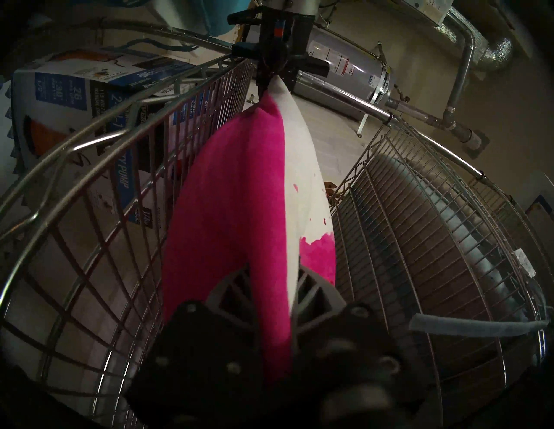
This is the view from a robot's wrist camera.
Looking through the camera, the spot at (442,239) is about 279 millimeters away.
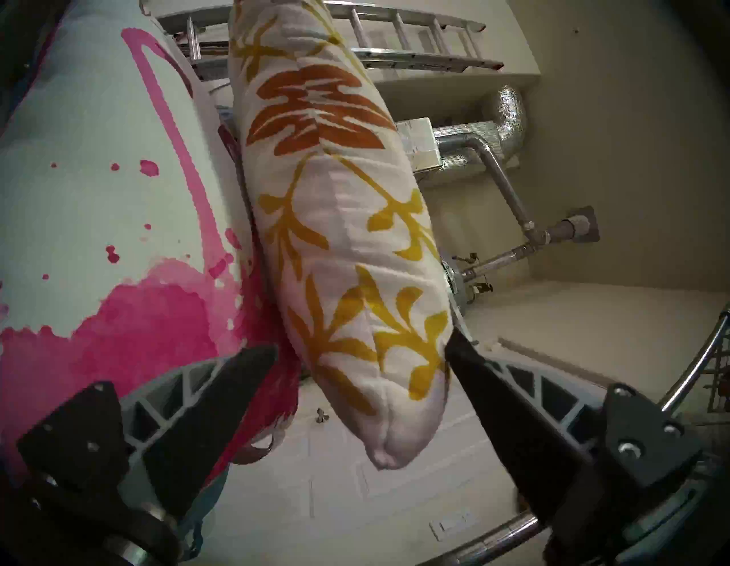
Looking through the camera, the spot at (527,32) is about 1784 millimeters away.
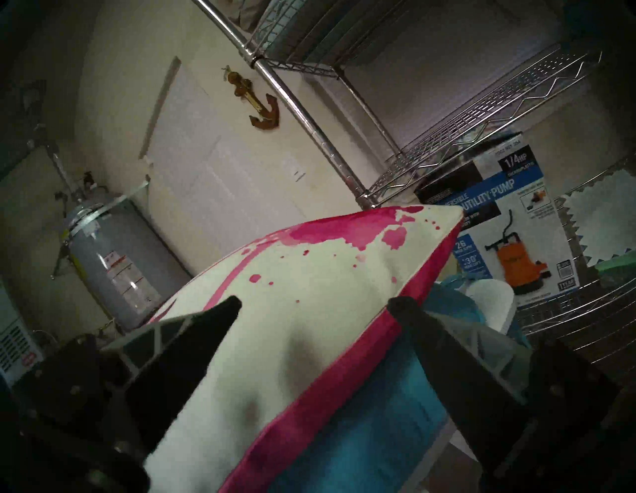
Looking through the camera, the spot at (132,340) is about 68 millimeters away.
